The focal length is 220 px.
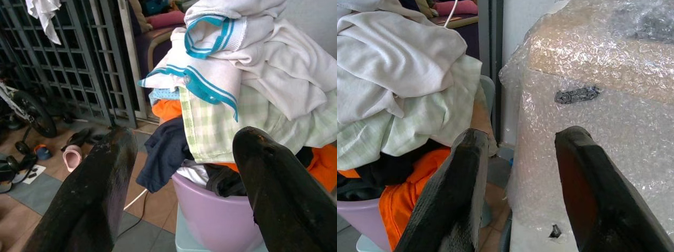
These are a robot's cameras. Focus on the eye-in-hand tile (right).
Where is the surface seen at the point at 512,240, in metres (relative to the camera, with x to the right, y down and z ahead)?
(0.020, 0.304, 0.584)

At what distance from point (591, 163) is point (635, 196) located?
0.015m

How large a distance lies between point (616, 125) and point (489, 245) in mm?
799

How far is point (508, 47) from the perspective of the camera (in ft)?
2.894

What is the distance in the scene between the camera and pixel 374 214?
0.358 metres

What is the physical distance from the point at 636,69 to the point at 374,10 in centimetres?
35.4

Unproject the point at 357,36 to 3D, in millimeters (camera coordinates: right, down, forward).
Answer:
(-192, -116, 279)

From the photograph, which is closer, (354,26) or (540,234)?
(354,26)

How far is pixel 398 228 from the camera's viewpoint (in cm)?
34.1

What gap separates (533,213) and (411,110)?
0.296 metres

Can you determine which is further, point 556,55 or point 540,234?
point 540,234

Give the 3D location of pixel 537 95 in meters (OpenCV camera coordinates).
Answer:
(0.046, -0.045, 0.320)

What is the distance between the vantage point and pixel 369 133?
286 mm

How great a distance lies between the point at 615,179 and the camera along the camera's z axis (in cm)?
6.5

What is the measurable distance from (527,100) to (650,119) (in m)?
0.160

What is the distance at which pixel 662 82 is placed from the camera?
0.775 feet

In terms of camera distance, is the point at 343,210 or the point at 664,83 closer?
the point at 664,83

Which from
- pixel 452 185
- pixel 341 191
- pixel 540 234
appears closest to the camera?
pixel 452 185

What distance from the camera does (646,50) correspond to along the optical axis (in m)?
0.238

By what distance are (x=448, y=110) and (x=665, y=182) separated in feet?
0.998

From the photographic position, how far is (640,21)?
0.250 metres

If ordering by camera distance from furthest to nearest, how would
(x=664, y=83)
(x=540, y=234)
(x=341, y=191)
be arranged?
1. (x=540, y=234)
2. (x=341, y=191)
3. (x=664, y=83)

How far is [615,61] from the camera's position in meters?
0.253
